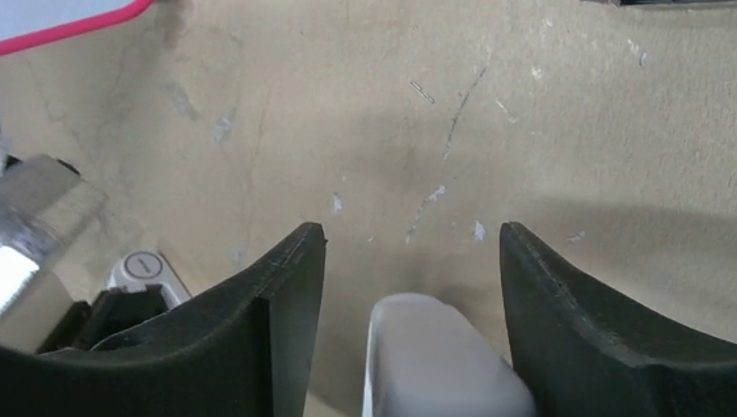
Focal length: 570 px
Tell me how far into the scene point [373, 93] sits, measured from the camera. 22.5 centimeters
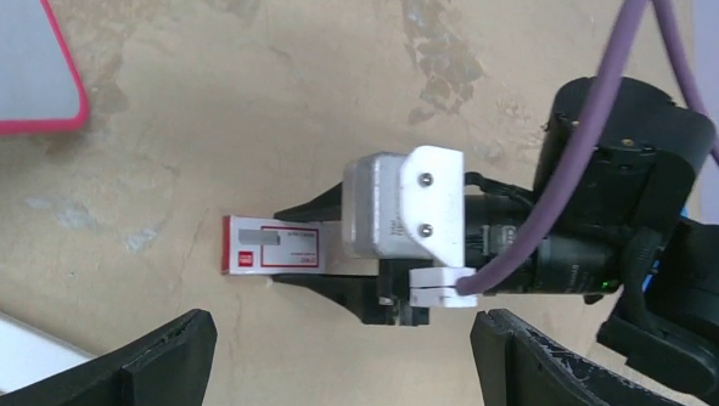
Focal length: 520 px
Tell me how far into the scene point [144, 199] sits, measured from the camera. 31.6 centimeters
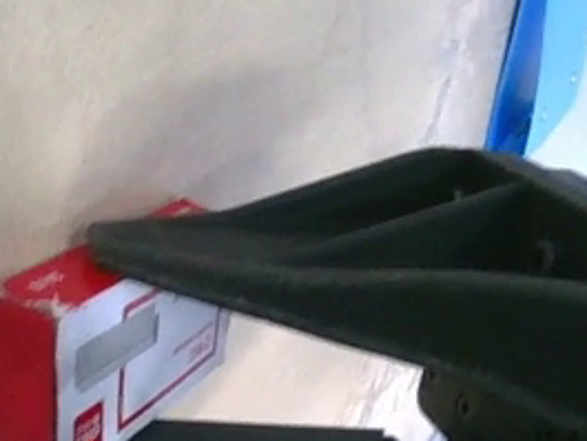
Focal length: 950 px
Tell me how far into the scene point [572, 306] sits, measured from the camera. 13.9 centimeters
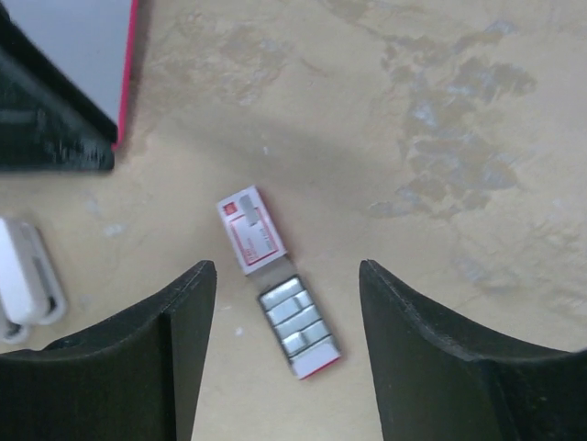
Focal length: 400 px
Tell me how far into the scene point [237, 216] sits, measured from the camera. 32.8 centimeters
